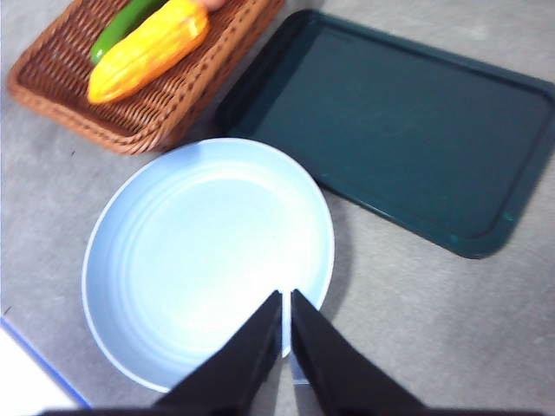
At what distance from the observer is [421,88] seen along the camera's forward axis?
341 mm

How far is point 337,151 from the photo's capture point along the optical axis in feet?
1.095

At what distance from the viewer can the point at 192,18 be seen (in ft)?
1.207

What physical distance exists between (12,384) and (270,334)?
1.067 feet

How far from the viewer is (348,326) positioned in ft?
0.911

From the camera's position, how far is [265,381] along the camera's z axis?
0.267 ft

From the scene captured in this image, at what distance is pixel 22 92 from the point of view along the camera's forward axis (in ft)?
1.130

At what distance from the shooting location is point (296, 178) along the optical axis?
0.310 m

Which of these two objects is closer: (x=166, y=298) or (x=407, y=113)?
(x=166, y=298)

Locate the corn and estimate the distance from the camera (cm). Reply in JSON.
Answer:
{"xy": [146, 47], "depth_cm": 36.1}

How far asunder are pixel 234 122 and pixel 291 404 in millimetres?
242

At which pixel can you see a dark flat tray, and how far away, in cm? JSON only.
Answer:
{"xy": [398, 131], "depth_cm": 32.9}

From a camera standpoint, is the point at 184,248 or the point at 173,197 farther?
the point at 173,197

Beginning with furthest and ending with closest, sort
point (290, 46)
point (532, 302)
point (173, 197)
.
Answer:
point (290, 46) → point (173, 197) → point (532, 302)

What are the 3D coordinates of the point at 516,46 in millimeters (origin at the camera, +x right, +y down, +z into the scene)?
(203, -140, 342)

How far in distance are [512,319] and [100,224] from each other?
0.309 metres

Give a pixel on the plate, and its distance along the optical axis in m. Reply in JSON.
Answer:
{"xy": [207, 259], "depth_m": 0.318}

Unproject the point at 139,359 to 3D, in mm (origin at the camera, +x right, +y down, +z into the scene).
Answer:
(-102, 107, 276)

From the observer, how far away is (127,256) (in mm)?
329

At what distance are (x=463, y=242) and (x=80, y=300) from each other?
30.6 cm
